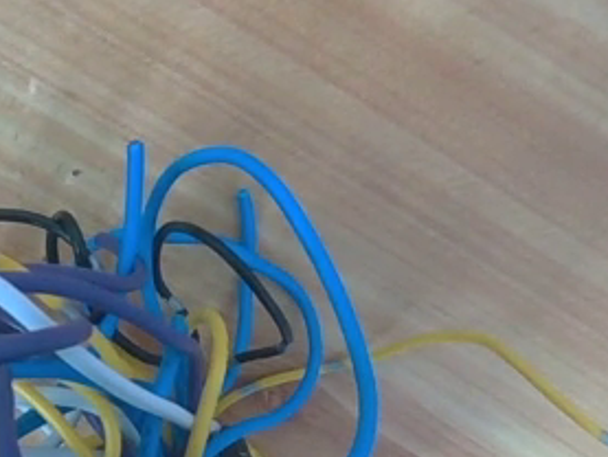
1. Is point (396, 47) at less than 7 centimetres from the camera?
no
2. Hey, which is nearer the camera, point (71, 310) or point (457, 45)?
point (71, 310)
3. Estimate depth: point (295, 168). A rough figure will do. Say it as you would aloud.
fourteen centimetres
